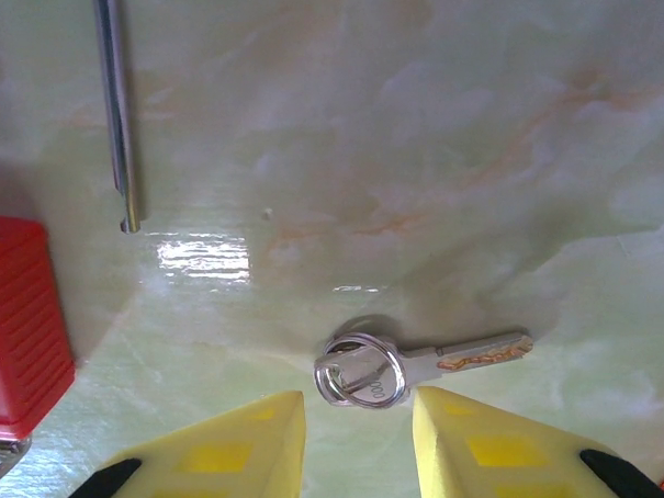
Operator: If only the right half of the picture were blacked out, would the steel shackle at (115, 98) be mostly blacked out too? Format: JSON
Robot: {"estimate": "no"}
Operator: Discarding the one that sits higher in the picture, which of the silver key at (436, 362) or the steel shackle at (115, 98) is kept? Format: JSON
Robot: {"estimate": "the silver key"}
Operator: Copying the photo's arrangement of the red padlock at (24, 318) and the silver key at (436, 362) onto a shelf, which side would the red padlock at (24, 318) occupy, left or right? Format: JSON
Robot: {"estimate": "left"}
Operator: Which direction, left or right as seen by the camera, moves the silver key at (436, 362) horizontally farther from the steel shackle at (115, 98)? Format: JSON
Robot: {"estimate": "right"}
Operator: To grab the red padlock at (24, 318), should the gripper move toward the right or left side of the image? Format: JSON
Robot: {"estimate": "left"}
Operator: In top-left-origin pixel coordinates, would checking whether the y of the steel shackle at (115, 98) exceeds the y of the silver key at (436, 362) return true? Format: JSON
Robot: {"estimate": "no"}
